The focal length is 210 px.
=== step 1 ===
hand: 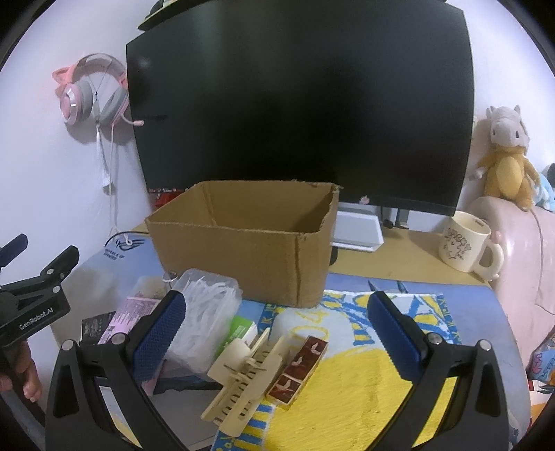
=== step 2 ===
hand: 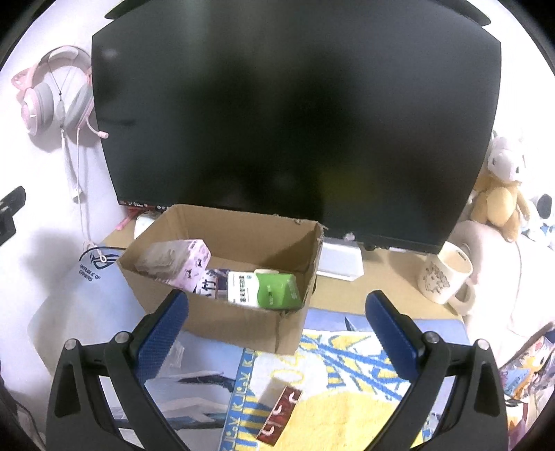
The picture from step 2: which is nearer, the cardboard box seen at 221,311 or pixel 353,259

The cardboard box seen at 221,311.

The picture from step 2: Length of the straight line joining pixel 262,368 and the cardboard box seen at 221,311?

10.4 cm.

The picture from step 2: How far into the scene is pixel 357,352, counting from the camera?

24.1 cm.

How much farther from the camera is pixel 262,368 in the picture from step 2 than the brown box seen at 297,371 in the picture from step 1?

6.9 cm.

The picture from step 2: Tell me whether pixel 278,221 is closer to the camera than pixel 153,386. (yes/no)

No.

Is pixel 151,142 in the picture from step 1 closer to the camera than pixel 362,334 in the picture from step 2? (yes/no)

No.

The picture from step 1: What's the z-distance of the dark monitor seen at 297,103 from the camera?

25.9 cm.

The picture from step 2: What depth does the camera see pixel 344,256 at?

32.9 cm.

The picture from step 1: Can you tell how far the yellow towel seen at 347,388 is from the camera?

15.1 cm.

